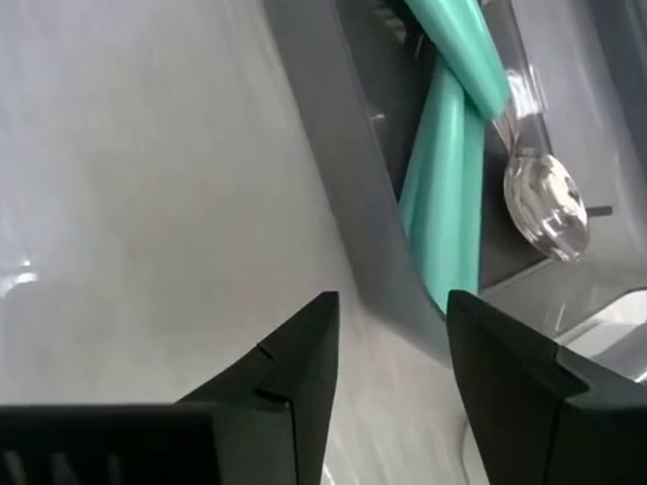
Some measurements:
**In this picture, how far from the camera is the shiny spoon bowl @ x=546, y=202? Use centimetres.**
18.7cm.

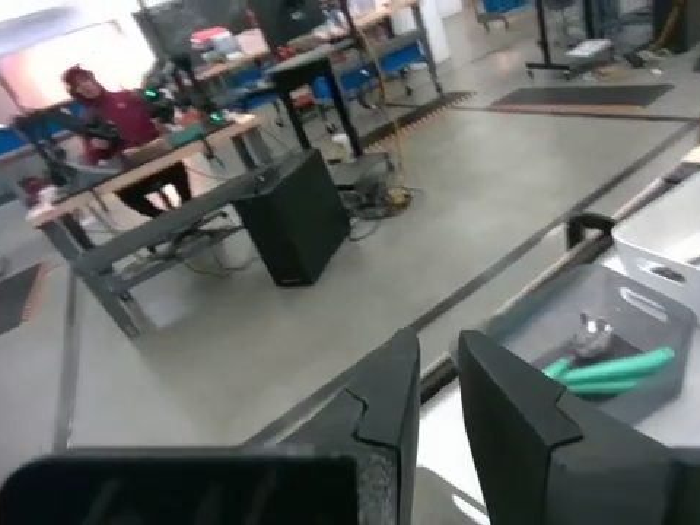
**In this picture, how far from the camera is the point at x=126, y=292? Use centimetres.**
291.6cm.

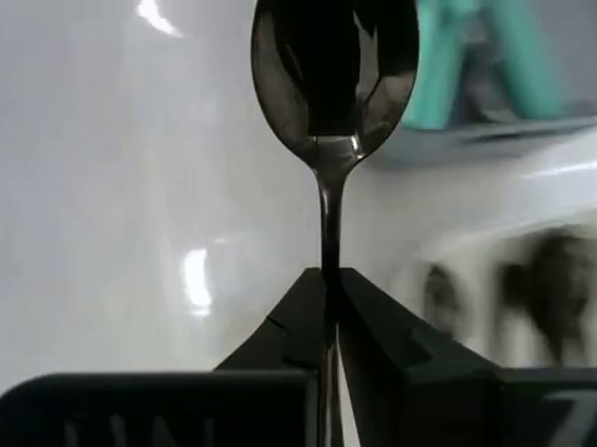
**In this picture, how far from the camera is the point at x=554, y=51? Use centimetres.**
22.1cm.

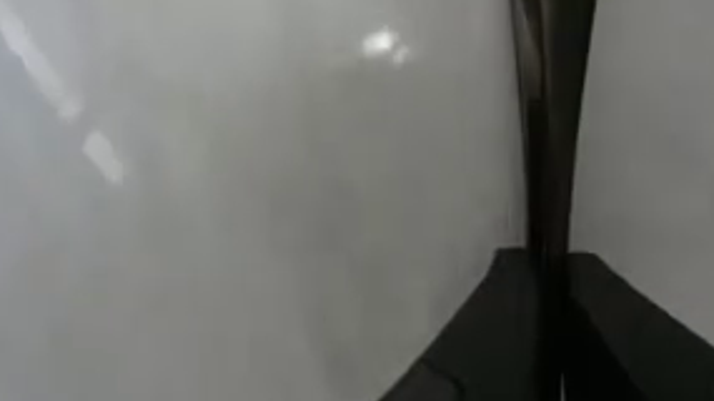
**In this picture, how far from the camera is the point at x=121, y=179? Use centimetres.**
8.6cm.

